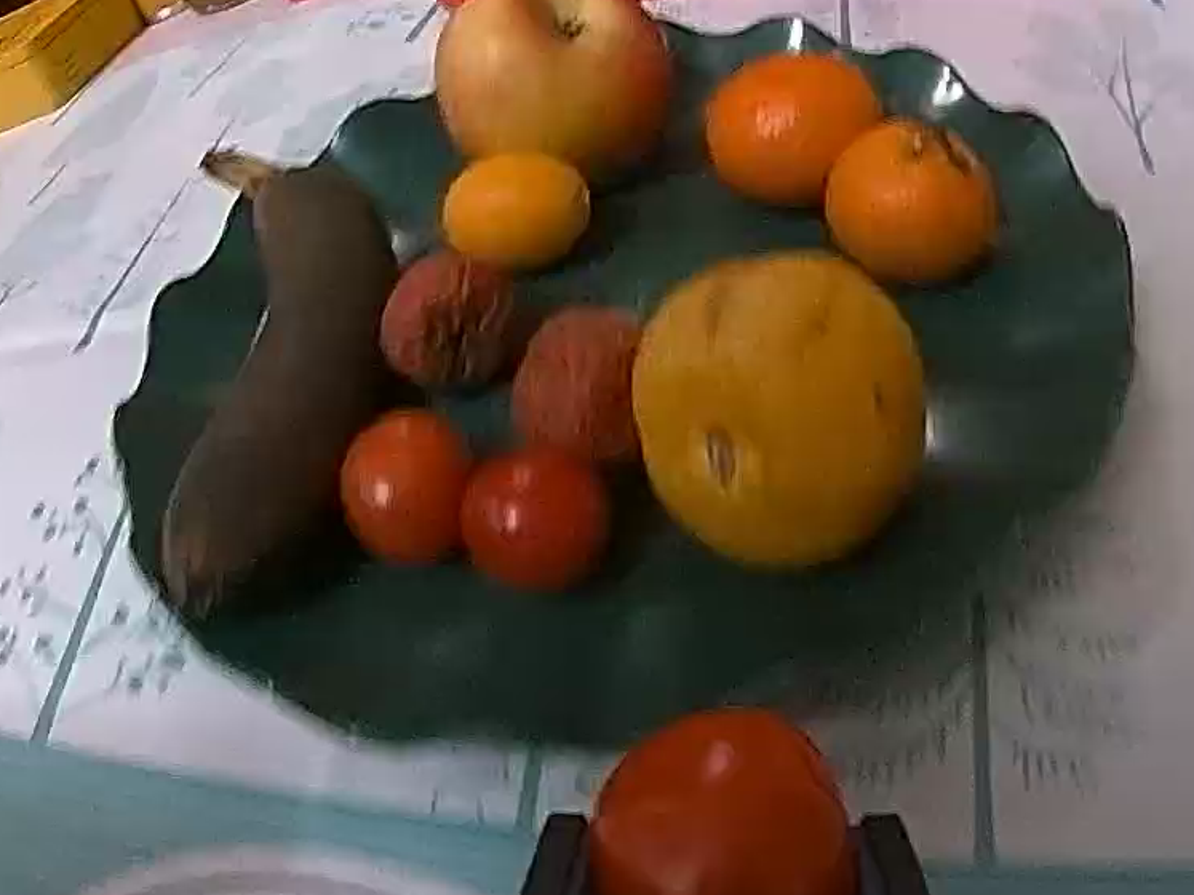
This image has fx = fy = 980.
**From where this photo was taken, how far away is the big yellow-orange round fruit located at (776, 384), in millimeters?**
Looks like 152 mm.

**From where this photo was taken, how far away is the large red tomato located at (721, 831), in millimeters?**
Looks like 105 mm.

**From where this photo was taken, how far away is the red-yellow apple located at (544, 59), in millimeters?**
Looks like 218 mm.

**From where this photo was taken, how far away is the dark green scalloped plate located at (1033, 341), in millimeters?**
Looks like 198 mm.

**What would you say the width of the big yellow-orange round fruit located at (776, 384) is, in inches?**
I'd estimate 2.0 in.

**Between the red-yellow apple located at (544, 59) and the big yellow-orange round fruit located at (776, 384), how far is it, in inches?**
5.2 in

